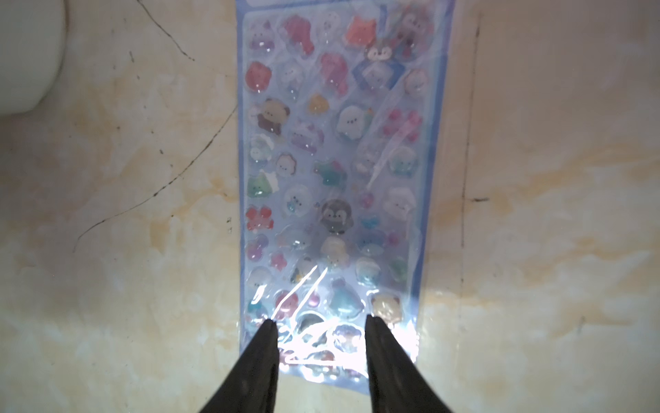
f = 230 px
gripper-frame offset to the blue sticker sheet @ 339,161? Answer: 0.7 centimetres right, then 5.4 centimetres up, then 4.4 centimetres forward
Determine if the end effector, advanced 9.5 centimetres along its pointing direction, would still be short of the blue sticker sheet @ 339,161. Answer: nope
